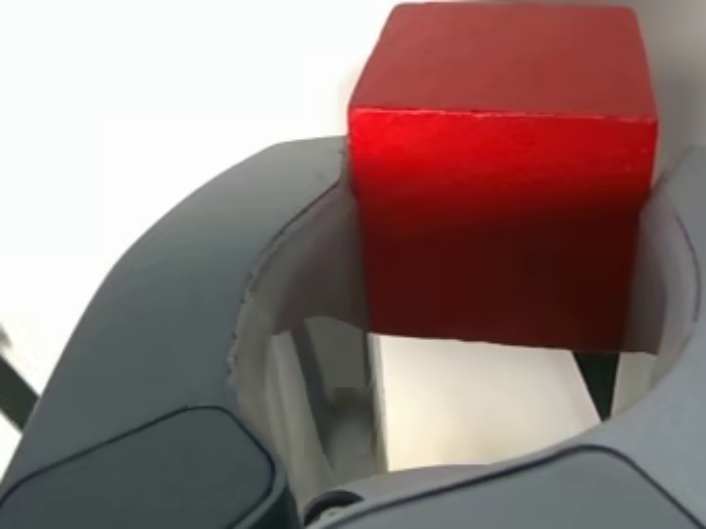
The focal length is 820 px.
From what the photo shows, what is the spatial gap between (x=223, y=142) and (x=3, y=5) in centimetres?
6.1

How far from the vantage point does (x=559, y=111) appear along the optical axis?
3.83 inches

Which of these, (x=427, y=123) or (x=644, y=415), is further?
(x=427, y=123)

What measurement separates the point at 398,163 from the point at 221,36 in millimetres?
98

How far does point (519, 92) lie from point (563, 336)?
3.6 cm

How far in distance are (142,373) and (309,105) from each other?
0.125 meters

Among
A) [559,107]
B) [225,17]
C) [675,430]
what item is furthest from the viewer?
[225,17]

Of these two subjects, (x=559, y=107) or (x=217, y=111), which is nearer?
(x=559, y=107)

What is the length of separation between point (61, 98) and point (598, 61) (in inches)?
5.71

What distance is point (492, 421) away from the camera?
0.251m

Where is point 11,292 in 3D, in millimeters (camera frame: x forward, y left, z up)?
(249, 104, -8)

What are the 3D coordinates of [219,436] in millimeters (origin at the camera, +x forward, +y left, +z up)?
(74, 12, -15)

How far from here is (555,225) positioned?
4.15 inches

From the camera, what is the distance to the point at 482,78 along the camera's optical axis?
0.106m

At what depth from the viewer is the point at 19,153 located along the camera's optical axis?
0.711ft

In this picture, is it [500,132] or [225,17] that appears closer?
[500,132]

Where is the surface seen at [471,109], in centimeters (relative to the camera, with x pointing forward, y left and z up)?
(9.9, -1.5, 1.9)

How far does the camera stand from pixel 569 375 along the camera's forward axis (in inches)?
9.25

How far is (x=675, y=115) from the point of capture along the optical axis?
0.182 metres

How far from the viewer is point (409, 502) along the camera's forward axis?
6.2cm

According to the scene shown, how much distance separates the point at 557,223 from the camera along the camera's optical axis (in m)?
0.105

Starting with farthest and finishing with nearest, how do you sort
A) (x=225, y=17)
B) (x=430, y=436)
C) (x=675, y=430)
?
(x=430, y=436), (x=225, y=17), (x=675, y=430)
